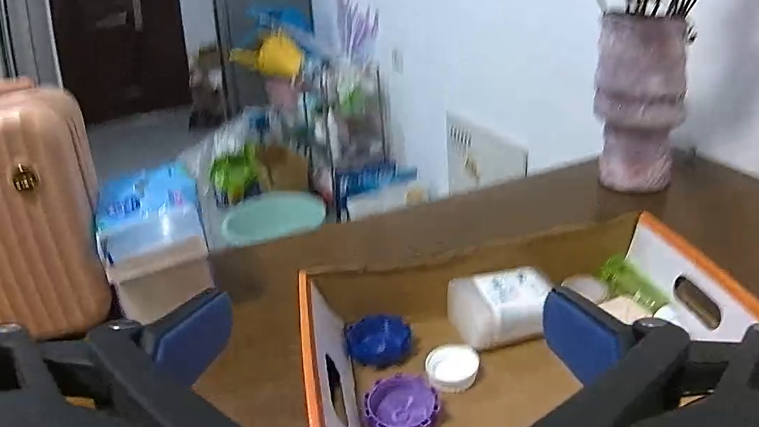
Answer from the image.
1. Give me the width of the blue cap near x=377, y=341, please.
about 5.4 cm
2. Depth-wise, which is further back, the blue cap near x=377, y=341 or the purple cap near x=401, y=405?
the blue cap
